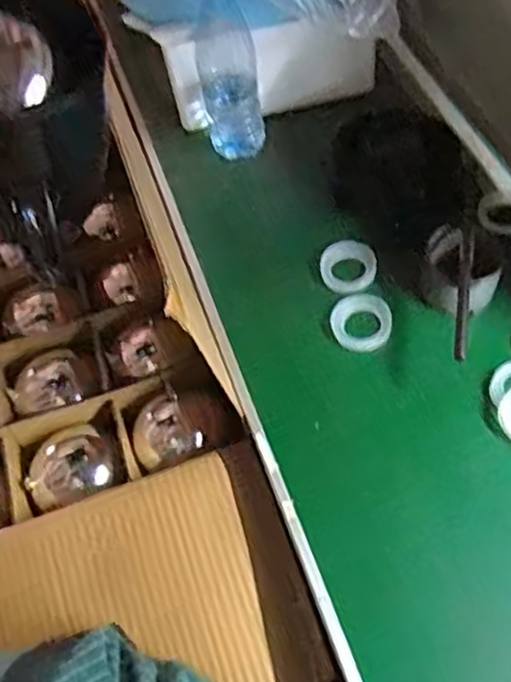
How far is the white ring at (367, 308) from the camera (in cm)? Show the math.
Endpoints: (329, 322), (392, 322)
Real size ≈ 6.3 cm
Size in pixels = 392 - 329 = 63 px
Focal length ≈ 700 px
Depth = focal length × real size / size in pixels = 700 × 6.3 / 63 = 70.0 cm
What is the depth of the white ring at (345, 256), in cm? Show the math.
Endpoints: (318, 267), (377, 267)
Real size ≈ 6.0 cm
Size in pixels = 377 - 318 = 59 px
Depth = focal length × real size / size in pixels = 700 × 6.0 / 59 = 71.2 cm
